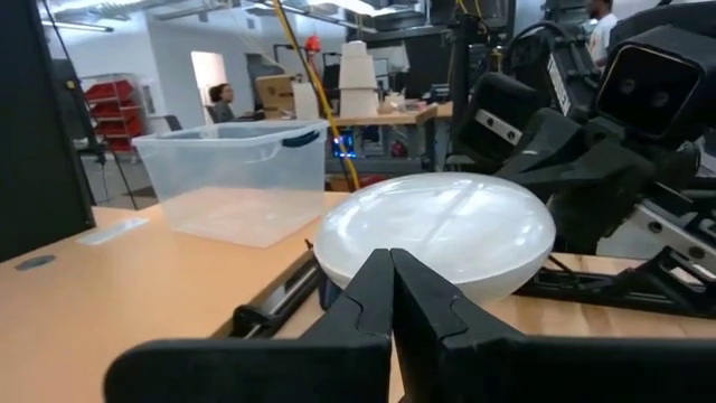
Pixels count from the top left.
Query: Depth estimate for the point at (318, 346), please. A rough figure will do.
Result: About 3 cm
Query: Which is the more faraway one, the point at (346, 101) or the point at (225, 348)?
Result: The point at (346, 101)
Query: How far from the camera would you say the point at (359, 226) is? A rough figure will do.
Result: About 15 cm
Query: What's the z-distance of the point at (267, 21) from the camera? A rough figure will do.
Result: About 533 cm
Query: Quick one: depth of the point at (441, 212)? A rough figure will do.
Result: About 15 cm
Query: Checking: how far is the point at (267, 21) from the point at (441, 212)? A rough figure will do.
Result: About 601 cm
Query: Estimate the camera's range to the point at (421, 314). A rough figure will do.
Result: About 7 cm
